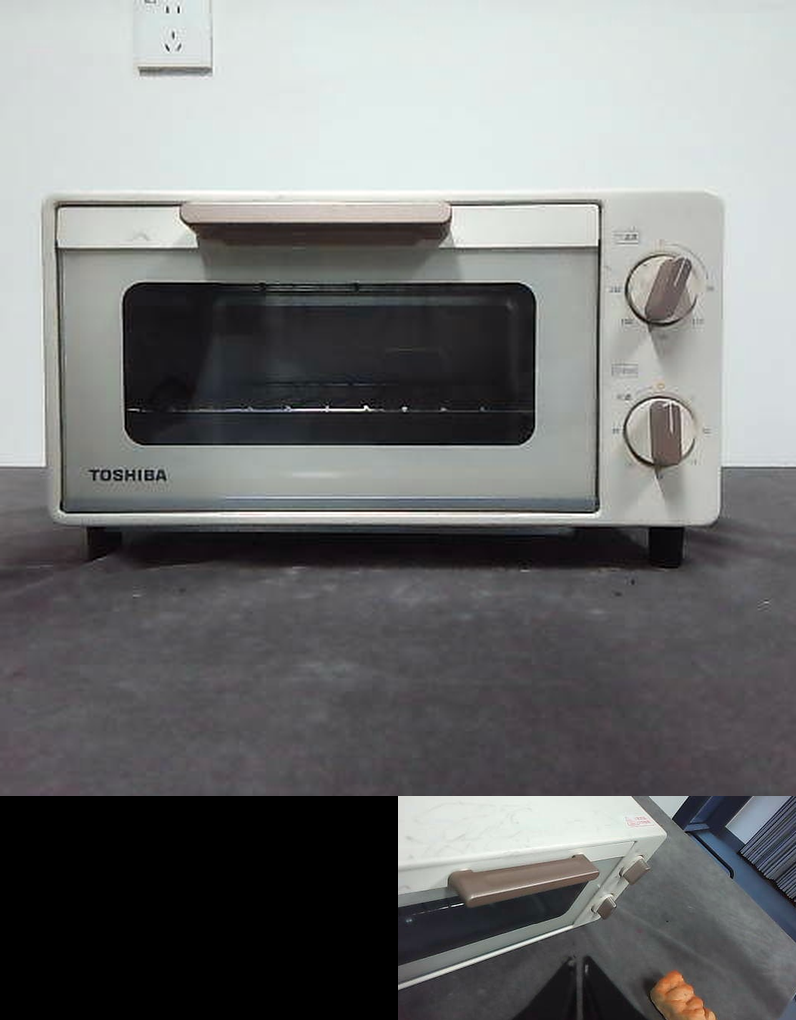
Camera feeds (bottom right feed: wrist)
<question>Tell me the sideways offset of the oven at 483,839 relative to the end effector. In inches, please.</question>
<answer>Left by 2.8 in.</answer>
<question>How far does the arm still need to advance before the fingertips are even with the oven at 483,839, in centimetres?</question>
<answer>About 14.4 cm.</answer>
